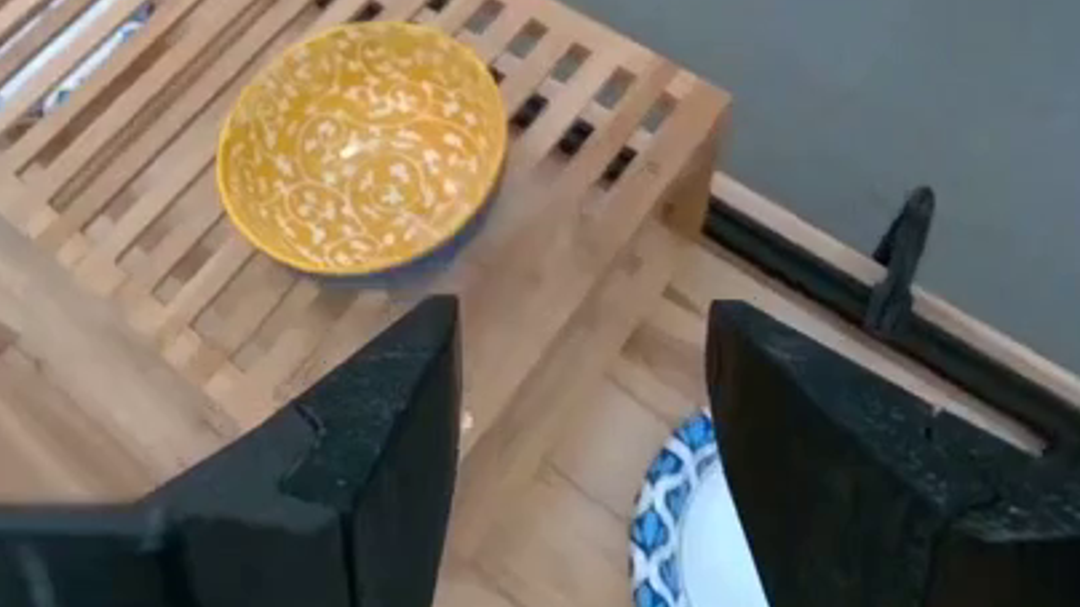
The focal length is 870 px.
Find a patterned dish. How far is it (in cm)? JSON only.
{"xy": [364, 140], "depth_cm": 39.0}
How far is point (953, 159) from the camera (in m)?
1.50
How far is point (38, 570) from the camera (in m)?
0.04
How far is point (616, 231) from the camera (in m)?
0.40
